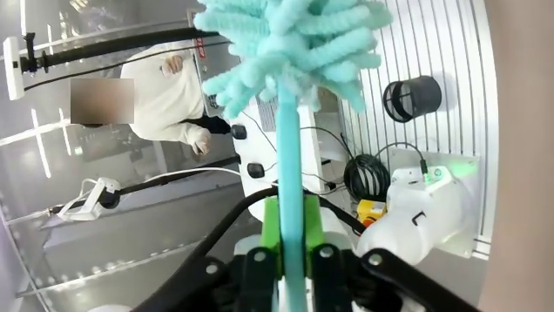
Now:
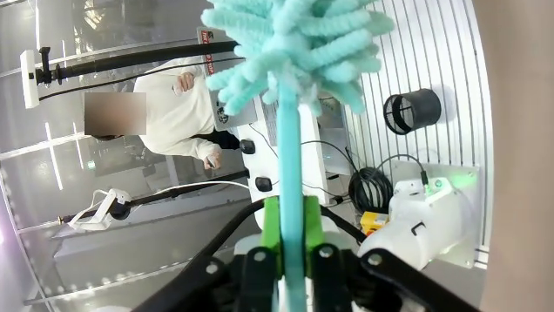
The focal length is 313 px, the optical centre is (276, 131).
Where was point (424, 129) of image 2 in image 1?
[424, 117]
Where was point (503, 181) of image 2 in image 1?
[509, 174]
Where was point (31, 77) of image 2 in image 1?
[16, 65]
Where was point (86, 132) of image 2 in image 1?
[73, 121]
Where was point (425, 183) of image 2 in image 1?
[424, 172]
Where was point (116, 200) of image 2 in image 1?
[105, 189]
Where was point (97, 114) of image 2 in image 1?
[83, 103]
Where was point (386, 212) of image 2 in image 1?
[383, 200]
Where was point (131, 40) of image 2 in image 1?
[118, 23]
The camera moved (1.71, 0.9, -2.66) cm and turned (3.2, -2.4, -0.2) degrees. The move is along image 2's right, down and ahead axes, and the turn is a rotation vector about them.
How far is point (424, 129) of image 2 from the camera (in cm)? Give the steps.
In image 1: (424, 117)
Lens distortion: too large to triangulate
Depth by eye ≈ 63.9 cm
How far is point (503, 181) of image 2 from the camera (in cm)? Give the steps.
In image 1: (509, 174)
Lens distortion: too large to triangulate
Depth by eye ≈ 36.4 cm
